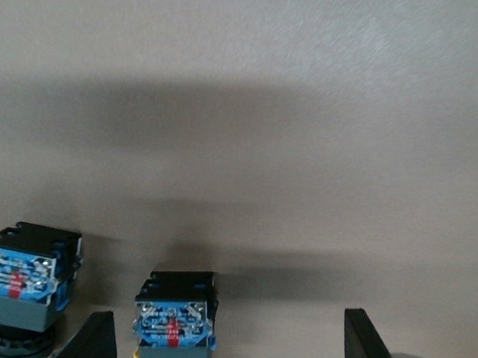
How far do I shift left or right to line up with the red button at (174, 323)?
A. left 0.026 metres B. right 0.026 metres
A
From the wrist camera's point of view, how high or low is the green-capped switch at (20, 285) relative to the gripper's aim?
Up 0.009 metres
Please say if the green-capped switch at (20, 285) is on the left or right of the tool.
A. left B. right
A
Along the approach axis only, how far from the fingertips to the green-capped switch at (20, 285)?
0.011 metres
